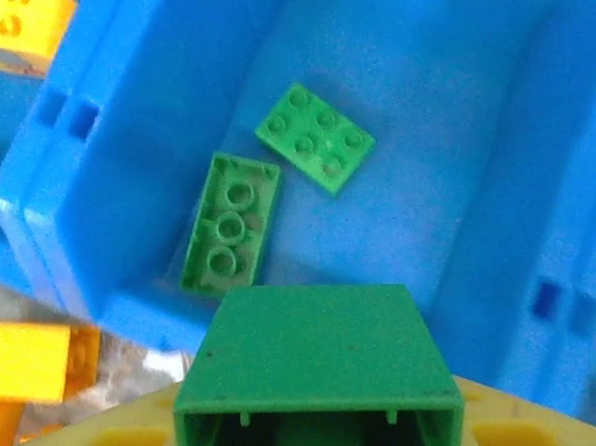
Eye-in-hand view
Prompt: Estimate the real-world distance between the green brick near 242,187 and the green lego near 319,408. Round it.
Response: 19 centimeters

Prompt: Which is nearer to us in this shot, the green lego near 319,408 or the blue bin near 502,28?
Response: The green lego

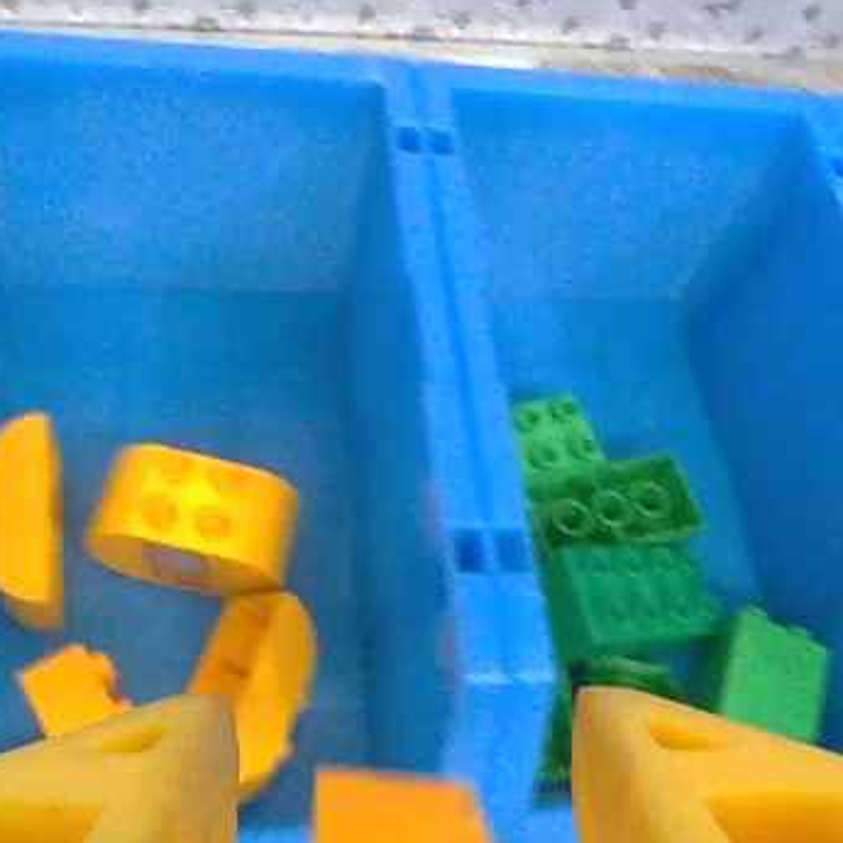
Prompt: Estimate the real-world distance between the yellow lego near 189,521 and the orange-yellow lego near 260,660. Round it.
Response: 5 centimeters

